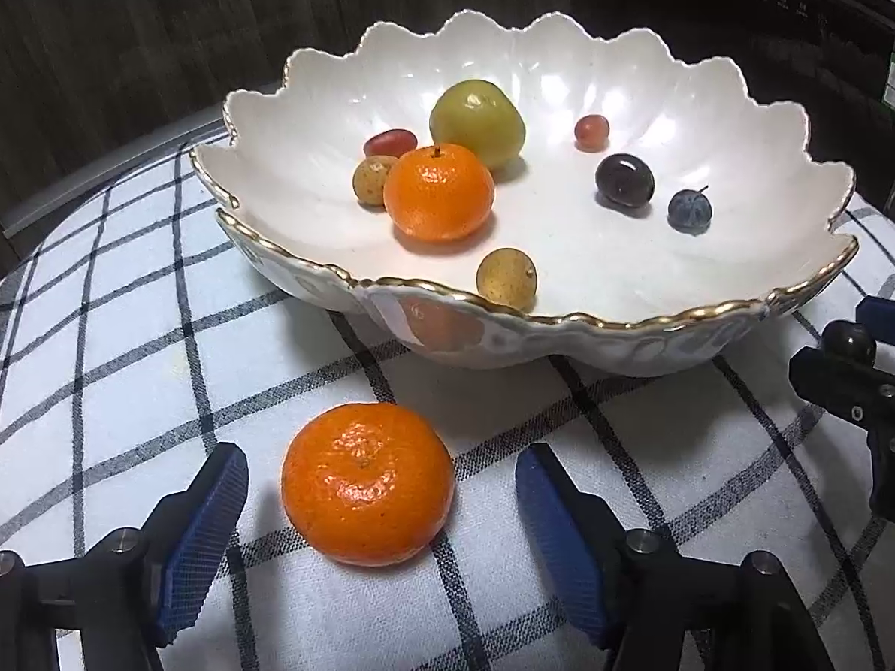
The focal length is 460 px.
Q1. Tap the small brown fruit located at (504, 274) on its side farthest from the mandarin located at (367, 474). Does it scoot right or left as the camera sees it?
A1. left

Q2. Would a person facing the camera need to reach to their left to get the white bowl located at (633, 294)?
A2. yes

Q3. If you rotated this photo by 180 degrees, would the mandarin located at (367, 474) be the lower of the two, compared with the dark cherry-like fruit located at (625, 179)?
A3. no

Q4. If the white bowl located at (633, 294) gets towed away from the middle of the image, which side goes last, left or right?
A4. left

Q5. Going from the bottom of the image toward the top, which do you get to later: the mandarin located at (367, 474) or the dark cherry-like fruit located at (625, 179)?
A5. the dark cherry-like fruit

